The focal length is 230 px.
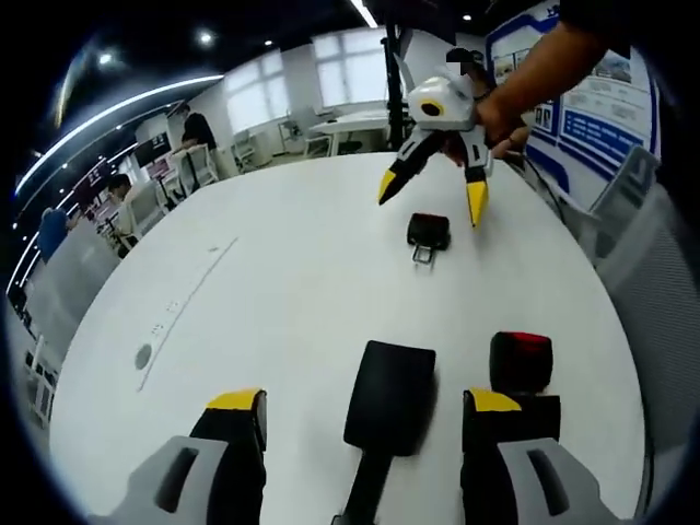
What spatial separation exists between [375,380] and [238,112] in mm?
4891

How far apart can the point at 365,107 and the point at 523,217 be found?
373.2cm

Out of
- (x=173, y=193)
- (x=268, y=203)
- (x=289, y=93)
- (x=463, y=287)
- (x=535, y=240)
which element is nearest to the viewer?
(x=463, y=287)

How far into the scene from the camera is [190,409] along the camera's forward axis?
0.15 metres

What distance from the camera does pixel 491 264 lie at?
0.23 meters

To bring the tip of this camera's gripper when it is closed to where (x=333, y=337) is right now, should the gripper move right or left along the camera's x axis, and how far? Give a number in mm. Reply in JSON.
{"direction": "left", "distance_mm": 27}

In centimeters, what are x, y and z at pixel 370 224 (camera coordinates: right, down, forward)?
(1.4, -7.6, 31.4)

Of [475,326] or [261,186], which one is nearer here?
[475,326]

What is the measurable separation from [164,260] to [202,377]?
1.123ft

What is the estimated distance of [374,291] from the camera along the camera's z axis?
0.742 ft

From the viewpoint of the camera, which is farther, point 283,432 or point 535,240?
point 535,240

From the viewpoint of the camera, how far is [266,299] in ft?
0.78

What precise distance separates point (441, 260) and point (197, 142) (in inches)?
124.34

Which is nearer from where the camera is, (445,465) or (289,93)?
(445,465)

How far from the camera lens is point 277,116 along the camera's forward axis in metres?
3.15

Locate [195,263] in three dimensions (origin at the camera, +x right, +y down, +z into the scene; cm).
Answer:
(-28.0, -2.8, 32.1)

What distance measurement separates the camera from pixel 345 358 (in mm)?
179

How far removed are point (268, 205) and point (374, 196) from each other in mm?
216

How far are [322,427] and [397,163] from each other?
292 millimetres

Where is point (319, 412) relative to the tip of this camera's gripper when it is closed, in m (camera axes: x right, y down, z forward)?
(-0.033, 0.039, 0.033)

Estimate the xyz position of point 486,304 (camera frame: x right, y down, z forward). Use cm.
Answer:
(11.9, 2.4, 19.5)

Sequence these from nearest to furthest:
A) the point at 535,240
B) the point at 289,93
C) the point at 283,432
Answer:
the point at 283,432
the point at 535,240
the point at 289,93

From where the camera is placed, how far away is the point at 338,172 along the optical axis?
0.51 metres

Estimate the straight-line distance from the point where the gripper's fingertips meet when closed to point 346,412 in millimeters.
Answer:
51

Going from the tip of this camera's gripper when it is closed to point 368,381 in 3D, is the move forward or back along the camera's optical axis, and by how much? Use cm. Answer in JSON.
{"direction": "forward", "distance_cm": 2.0}

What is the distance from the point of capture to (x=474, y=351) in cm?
16.5

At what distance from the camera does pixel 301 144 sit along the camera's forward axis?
3430 millimetres
